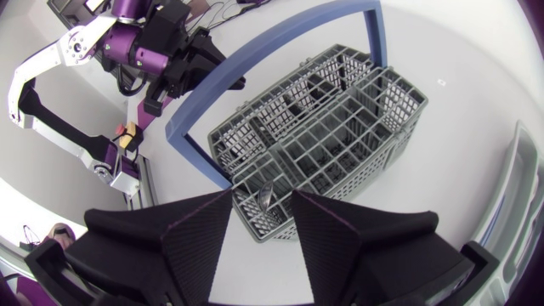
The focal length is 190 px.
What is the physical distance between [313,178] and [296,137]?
0.043 m

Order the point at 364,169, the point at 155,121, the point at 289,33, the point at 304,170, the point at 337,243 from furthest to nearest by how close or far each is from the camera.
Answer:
the point at 155,121
the point at 304,170
the point at 364,169
the point at 289,33
the point at 337,243

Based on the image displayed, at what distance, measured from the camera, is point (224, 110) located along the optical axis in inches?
17.21

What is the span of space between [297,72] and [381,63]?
0.345 feet

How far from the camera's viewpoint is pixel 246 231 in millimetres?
276

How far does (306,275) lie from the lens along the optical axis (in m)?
0.210

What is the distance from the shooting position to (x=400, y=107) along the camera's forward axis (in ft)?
0.497

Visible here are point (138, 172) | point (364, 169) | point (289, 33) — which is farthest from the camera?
point (138, 172)

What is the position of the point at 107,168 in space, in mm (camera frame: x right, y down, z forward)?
(-343, 56, 319)

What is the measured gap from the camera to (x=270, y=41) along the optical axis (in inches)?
4.18

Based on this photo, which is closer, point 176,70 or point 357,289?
point 357,289

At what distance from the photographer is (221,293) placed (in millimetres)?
234

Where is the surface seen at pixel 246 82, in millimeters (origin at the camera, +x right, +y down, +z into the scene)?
(-43, -151, 461)

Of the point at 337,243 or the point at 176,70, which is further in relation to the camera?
the point at 176,70

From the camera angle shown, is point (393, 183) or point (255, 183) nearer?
point (255, 183)

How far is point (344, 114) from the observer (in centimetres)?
18.0

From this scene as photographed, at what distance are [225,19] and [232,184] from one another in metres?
0.954

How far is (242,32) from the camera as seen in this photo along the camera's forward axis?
64.5 centimetres

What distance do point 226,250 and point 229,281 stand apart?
0.177 feet

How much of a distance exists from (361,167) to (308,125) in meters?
0.065

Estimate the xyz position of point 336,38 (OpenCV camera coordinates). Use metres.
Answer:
(0.185, -0.270, 0.422)

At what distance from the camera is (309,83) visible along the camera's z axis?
0.697 feet

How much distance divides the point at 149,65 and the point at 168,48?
35 millimetres
